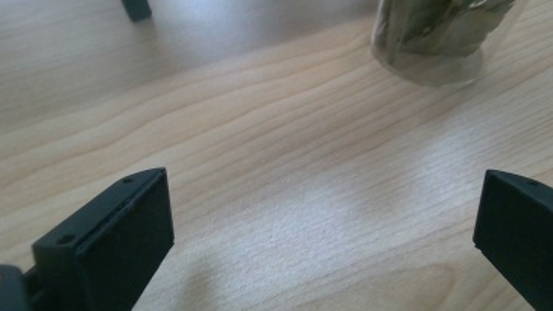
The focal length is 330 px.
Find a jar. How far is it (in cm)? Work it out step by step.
Location: (445, 17)
Edge pixels: (374, 32), (506, 32)
Apparent size = 506 − 374 = 132 px
Actual size ≈ 6.2 cm
Distance from the camera = focal length × actual size ÷ apparent size = 330 × 6.2 ÷ 132 = 15.5 cm
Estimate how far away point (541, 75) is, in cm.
17.4
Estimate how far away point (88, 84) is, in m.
0.16
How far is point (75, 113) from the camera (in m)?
0.15
